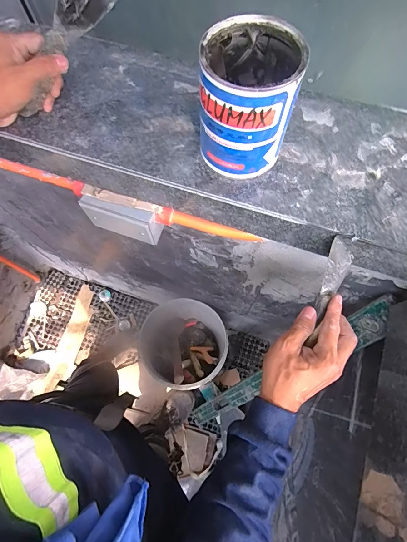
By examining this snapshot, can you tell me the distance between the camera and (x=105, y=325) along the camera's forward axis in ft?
4.557

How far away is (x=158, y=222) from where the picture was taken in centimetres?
45.0

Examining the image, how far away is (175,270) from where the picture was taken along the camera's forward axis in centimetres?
79.5

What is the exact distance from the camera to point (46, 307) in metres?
1.407

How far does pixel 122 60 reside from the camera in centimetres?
43.9

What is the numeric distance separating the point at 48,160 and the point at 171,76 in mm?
214

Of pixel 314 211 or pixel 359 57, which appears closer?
pixel 314 211

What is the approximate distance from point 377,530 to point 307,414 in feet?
1.544

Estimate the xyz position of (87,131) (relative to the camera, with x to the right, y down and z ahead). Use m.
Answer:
(-0.155, -0.186, 0.391)

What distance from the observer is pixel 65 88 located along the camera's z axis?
0.414m

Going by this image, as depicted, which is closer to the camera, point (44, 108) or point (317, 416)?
point (44, 108)

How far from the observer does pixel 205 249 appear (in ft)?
1.914

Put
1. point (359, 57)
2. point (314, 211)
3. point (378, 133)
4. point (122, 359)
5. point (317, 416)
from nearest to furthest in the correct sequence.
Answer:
point (314, 211) → point (378, 133) → point (359, 57) → point (317, 416) → point (122, 359)

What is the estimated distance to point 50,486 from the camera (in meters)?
0.241

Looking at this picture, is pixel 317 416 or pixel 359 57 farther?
pixel 317 416

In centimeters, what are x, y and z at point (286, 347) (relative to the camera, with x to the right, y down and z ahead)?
(9.7, 8.9, 34.1)

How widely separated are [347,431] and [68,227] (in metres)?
0.797

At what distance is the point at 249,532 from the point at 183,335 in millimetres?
942

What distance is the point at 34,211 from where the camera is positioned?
2.408 feet

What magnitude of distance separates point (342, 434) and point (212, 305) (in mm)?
554

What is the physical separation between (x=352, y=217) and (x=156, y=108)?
0.297 meters

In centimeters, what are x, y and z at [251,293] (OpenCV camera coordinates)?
(12.4, 5.8, 75.0)

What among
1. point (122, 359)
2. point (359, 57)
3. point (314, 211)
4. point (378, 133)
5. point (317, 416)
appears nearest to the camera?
point (314, 211)
